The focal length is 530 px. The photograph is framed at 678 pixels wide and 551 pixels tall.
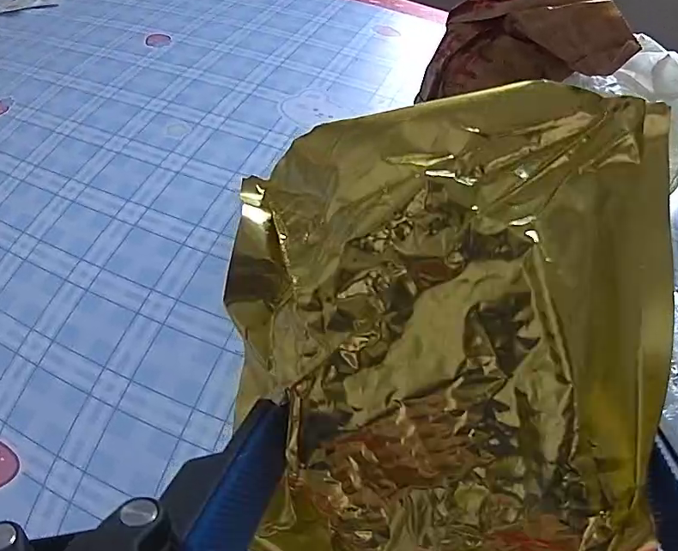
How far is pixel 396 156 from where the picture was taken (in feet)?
0.332

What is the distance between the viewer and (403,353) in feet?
0.305

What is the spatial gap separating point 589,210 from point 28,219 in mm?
317

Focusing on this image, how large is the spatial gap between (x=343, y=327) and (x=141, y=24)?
478mm

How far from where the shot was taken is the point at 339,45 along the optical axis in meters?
0.459

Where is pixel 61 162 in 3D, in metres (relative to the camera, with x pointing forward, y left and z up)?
(0.323, 0.195, 0.074)

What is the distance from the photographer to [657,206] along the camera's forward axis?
0.264ft

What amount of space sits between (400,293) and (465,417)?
0.025 m

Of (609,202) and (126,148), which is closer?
(609,202)

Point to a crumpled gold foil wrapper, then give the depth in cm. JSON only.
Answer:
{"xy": [457, 341], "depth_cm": 9.0}

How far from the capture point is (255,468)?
9.2 cm

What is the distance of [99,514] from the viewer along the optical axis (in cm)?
19.5

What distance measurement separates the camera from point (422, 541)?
92 millimetres

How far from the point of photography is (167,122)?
359mm

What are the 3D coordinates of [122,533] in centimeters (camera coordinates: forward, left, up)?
(7.1, 3.6, -3.9)

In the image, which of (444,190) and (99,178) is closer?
(444,190)

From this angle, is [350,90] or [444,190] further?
[350,90]

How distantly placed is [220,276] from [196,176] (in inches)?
3.27
